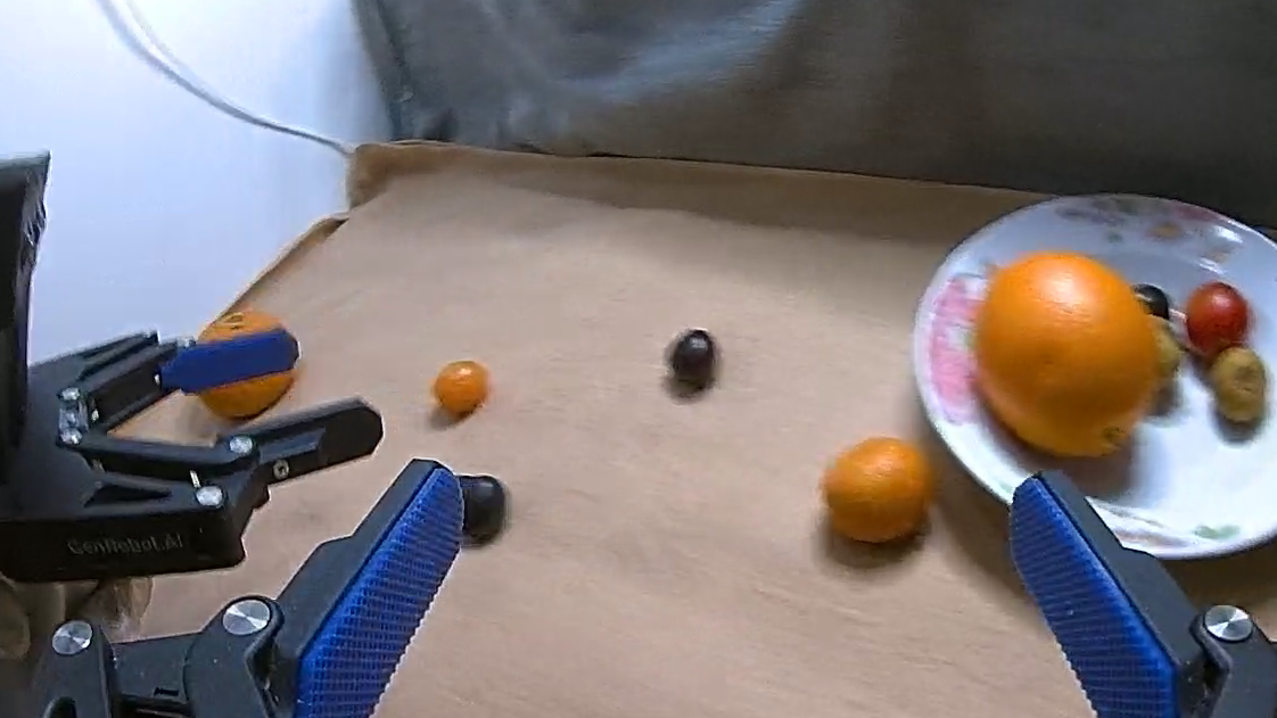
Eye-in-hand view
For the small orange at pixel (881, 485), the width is 0.036 m.
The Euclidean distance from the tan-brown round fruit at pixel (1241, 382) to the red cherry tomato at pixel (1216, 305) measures 0.034 m.
